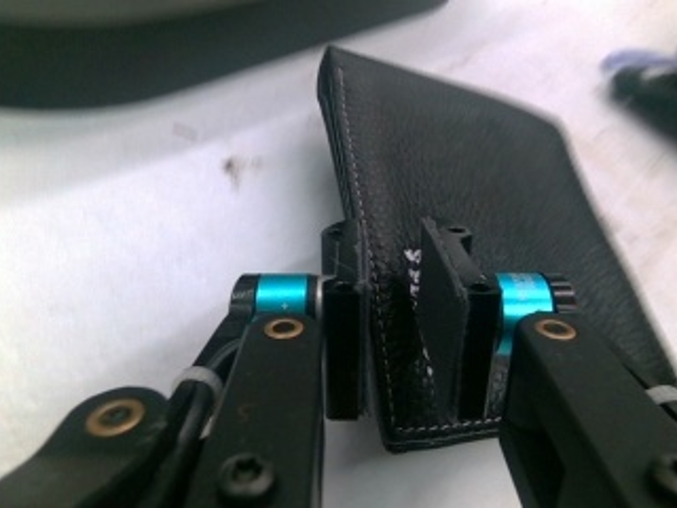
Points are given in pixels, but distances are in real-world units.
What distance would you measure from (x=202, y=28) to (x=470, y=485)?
0.152 m

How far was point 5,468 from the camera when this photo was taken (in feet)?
0.299

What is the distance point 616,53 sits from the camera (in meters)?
0.256

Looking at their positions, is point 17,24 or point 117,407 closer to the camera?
point 117,407

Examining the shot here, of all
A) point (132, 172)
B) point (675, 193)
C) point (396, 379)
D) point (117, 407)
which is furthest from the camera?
point (675, 193)

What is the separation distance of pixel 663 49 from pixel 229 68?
0.304 metres

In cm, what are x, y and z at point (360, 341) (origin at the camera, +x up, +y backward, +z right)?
(-1.6, -8.2, 0.4)

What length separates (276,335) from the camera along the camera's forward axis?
2.77 inches

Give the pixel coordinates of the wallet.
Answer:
(474, 178)

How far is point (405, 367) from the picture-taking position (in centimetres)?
9.0

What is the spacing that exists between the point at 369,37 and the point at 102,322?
168 mm

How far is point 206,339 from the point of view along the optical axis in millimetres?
115

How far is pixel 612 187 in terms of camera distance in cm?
19.3

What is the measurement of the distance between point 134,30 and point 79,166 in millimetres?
42

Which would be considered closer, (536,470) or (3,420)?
(536,470)

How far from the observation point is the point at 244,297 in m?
0.083

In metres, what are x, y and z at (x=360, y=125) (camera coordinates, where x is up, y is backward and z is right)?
(0.035, -0.127, 0.006)

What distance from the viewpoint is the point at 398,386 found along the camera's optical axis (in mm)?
88
